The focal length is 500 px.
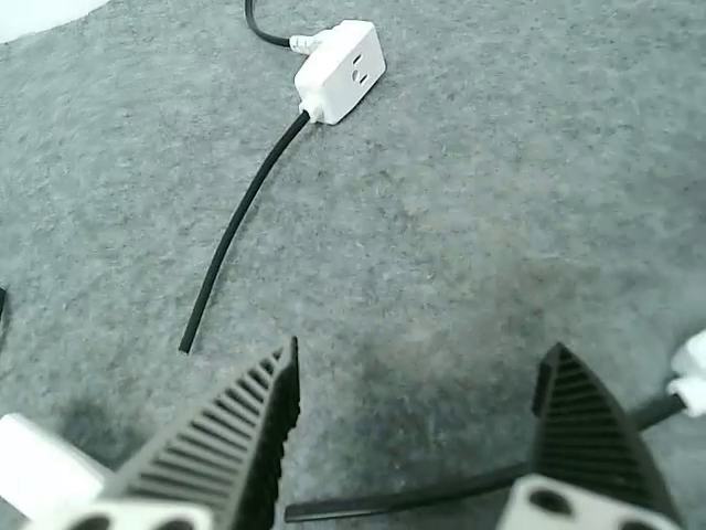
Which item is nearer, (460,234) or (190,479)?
(190,479)

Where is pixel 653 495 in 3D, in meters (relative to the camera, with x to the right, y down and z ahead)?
(0.046, 0.035, 0.076)

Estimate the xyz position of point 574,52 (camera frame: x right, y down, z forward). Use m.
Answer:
(0.118, -0.112, 0.264)

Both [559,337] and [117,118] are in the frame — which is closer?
[559,337]

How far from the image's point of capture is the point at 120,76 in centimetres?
32.9

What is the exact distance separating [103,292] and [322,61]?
0.154m

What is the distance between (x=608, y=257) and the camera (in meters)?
0.196

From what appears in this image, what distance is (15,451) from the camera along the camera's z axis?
0.542ft

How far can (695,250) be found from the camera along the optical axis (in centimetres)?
19.1

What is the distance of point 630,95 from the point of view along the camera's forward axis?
0.240m

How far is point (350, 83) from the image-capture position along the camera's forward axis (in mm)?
258

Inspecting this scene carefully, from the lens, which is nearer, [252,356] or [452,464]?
[452,464]

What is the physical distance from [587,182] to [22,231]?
284 millimetres

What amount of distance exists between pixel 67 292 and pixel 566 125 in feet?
0.820

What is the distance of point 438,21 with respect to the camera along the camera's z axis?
0.985 feet

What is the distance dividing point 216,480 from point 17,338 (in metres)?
0.197

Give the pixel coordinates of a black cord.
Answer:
(441, 490)

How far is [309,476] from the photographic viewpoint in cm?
17.2

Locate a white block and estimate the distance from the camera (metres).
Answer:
(33, 476), 0.160 metres
